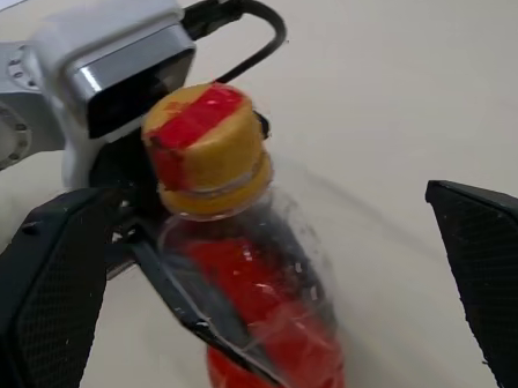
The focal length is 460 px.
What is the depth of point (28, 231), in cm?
7.6
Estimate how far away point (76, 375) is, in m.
0.076
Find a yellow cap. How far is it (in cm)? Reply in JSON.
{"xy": [208, 156], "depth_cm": 10.9}
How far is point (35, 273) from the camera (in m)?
0.065
